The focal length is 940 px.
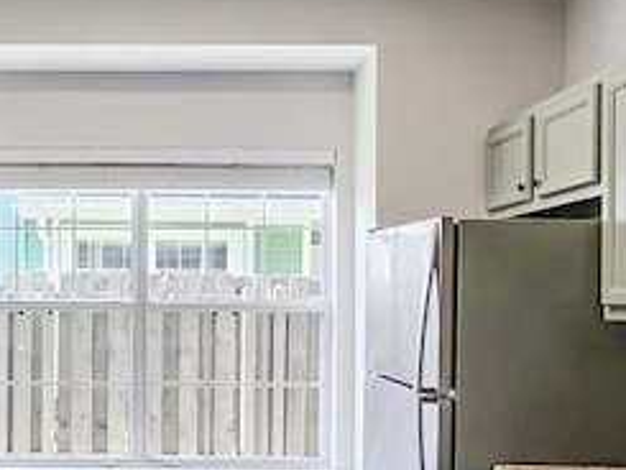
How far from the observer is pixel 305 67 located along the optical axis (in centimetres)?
410

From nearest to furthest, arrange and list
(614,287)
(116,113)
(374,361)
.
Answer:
(614,287) → (374,361) → (116,113)

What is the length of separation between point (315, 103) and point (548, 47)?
930mm

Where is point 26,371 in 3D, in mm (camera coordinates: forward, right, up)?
(4031, -1272, -608)

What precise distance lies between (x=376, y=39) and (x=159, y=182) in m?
1.08

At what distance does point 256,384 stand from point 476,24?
1738 mm

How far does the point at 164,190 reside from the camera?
4125 millimetres

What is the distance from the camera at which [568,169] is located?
10.3 ft

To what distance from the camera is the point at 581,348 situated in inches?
113

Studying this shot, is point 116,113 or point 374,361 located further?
point 116,113

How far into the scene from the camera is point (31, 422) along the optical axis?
4023 millimetres

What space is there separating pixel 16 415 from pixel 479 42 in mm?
2482

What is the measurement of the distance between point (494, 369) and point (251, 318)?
1.59m

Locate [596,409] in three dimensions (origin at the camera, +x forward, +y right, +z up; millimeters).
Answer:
(2888, 803, -512)

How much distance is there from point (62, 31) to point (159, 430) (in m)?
1.77

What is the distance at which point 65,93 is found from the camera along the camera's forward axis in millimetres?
3981

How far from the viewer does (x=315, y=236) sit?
426 centimetres

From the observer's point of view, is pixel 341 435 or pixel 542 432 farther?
pixel 341 435

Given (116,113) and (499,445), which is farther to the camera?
(116,113)

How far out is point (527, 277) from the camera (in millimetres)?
2865

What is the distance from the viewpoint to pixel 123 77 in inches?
159

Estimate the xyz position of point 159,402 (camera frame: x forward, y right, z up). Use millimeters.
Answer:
(4123, -683, -748)

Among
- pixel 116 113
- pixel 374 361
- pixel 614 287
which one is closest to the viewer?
pixel 614 287
